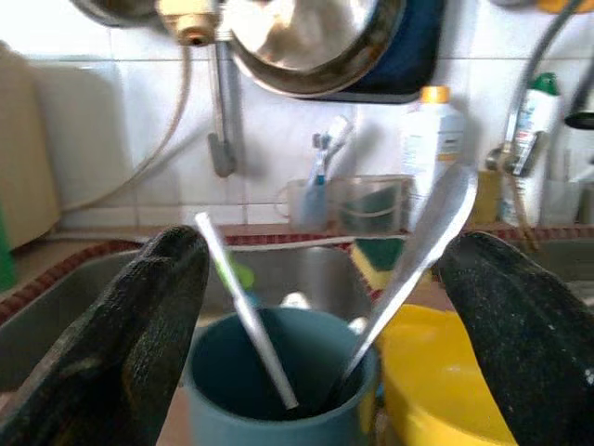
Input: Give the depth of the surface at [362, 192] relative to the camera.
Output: Judging by eye, the surface at [362, 192] is 53.7 centimeters from the camera.
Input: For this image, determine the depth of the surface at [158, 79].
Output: The estimated depth of the surface at [158, 79] from the camera is 58.2 centimeters.
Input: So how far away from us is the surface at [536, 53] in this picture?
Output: Measured from the camera, the surface at [536, 53] is 54.7 centimeters away.
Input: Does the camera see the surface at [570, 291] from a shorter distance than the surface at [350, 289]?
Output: Yes.
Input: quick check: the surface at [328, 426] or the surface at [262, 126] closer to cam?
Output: From the camera's viewpoint, the closer of the surface at [328, 426] and the surface at [262, 126] is the surface at [328, 426].
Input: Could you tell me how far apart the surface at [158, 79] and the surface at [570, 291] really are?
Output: From the surface at [158, 79] to the surface at [570, 291] it is 62.6 centimeters.
